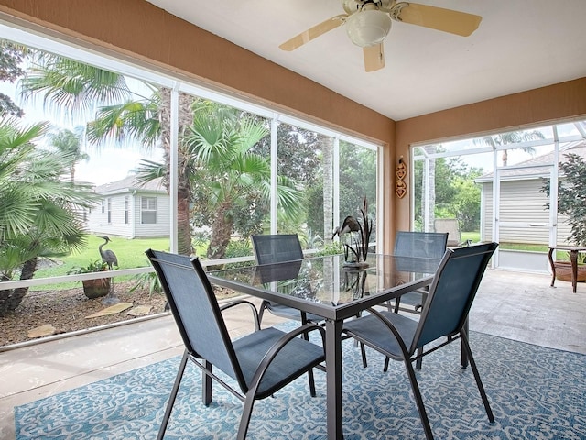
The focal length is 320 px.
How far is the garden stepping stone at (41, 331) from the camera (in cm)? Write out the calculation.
Endpoints: (27, 334), (55, 328)
Actual size ~ 24.6 cm
Size in the image = sqrt((55 - 27)**2 + (334 - 328)**2) = 29 px
Distance = focal length * actual size / size in the image = 320 * 24.6 / 29 = 271.4 cm
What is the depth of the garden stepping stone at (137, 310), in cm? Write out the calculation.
Endpoints: (125, 313), (151, 308)
Actual size ~ 27.1 cm
Size in the image = sqrt((151 - 125)**2 + (313 - 308)**2) = 26 px
Distance = focal length * actual size / size in the image = 320 * 27.1 / 26 = 333.5 cm
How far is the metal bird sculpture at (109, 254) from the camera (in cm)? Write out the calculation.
Endpoints: (101, 236), (112, 268)
Actual size ~ 30.9 cm
Size in the image = sqrt((112 - 101)**2 + (268 - 236)**2) = 34 px
Distance = focal length * actual size / size in the image = 320 * 30.9 / 34 = 290.8 cm
